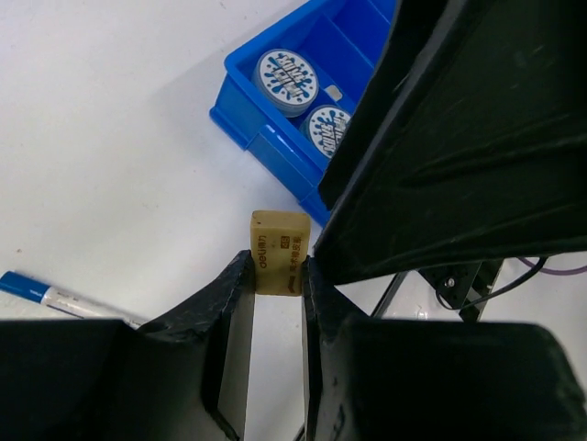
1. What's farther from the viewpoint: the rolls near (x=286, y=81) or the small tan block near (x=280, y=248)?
The rolls.
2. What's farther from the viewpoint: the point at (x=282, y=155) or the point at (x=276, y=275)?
The point at (x=282, y=155).
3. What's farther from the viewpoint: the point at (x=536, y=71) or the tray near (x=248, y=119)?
The tray near (x=248, y=119).
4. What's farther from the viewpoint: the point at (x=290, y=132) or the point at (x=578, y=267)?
The point at (x=578, y=267).
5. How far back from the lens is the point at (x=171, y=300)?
0.314 meters.
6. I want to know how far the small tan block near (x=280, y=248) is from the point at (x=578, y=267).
0.664 meters.
